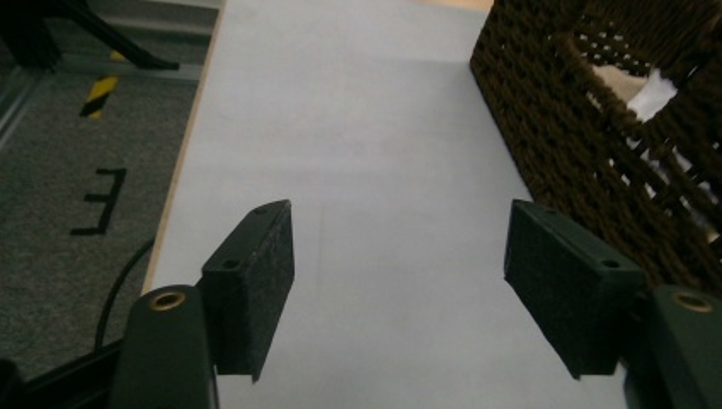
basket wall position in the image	[562, 128]
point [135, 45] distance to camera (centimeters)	113
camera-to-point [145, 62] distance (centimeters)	115
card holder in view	nope
